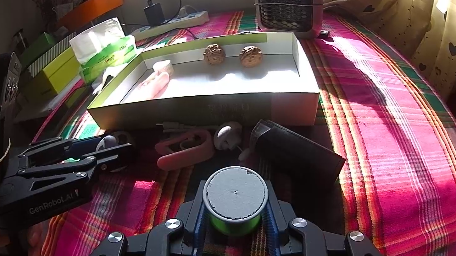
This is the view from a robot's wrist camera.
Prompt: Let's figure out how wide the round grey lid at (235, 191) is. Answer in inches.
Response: 1.2 inches.

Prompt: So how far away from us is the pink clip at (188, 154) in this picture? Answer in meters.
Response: 0.142 meters.

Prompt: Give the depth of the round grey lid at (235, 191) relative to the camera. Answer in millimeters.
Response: 100 millimeters.

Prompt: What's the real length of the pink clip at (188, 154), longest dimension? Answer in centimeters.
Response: 4.3 centimeters.

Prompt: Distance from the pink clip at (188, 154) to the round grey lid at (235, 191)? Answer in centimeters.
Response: 5.7 centimeters.

